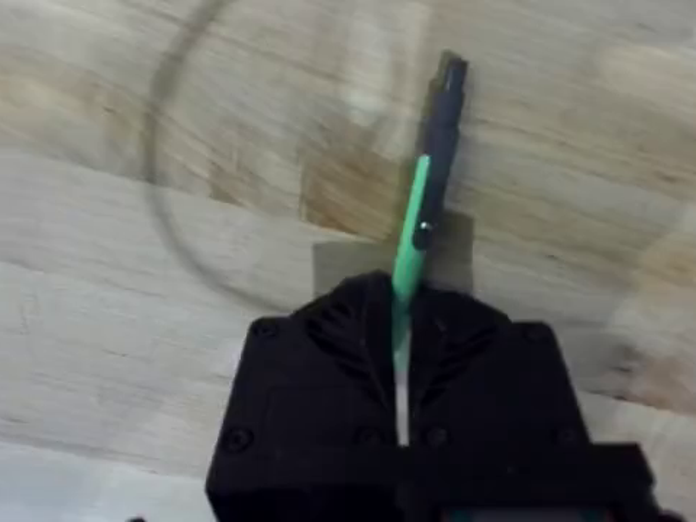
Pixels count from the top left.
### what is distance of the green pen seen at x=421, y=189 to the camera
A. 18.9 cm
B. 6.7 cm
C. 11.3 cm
A. 18.9 cm

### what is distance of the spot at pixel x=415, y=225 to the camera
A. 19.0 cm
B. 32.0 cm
A. 19.0 cm

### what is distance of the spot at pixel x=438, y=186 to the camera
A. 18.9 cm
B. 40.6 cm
A. 18.9 cm

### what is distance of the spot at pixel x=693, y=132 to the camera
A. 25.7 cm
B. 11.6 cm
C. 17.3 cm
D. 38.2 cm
C. 17.3 cm

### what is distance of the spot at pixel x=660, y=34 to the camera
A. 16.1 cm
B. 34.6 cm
A. 16.1 cm

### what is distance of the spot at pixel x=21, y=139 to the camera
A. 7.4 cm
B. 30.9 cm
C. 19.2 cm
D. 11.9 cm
C. 19.2 cm

